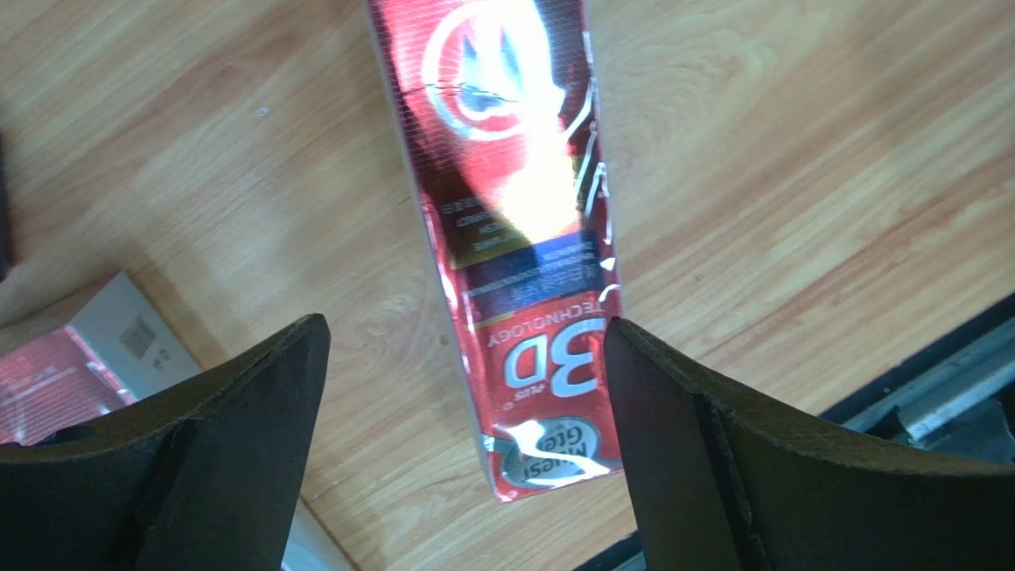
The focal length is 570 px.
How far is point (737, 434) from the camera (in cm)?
7.9
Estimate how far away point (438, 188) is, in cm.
15.9
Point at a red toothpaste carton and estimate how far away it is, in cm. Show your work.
Pixel: (500, 138)
Edge pixels: (426, 223), (607, 179)
Apparent size = √((607 - 426)² + (223 - 179)²) = 186 px
Real size ≈ 5.4 cm
Depth = focal length × real size / apparent size = 570 × 5.4 / 186 = 16.5 cm
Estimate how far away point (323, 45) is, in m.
0.18
